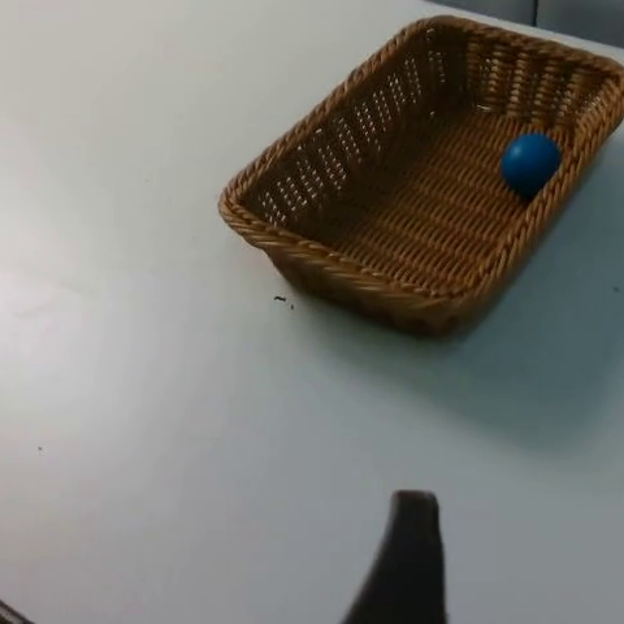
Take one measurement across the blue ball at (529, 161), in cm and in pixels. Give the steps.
True span ~ 4.2 cm
Endpoints: (509, 185), (549, 138)
Apparent span = sqrt((549 - 509)**2 + (185 - 138)**2) = 62 px
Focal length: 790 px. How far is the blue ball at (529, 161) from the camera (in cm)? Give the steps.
Depth = focal length * true span / apparent span = 790 * 4.2 / 62 = 53.5 cm
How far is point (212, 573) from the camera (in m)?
0.41
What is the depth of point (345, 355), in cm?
50.5
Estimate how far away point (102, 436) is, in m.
0.47
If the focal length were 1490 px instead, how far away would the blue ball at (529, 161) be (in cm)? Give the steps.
Depth = focal length * true span / apparent span = 1490 * 4.2 / 62 = 100.9 cm
